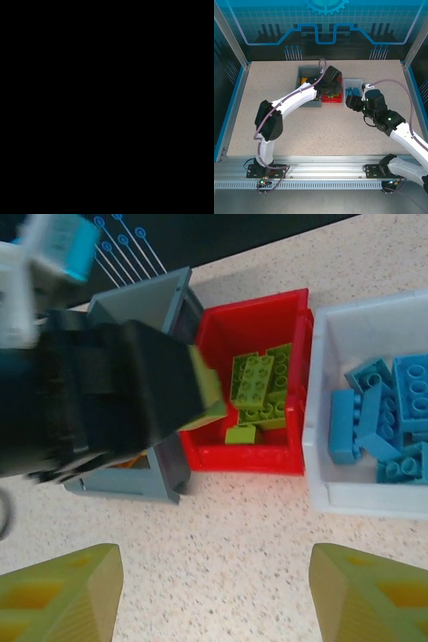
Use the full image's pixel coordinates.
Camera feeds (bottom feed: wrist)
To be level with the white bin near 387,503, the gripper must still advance 5.6 inches.
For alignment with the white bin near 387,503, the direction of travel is right.
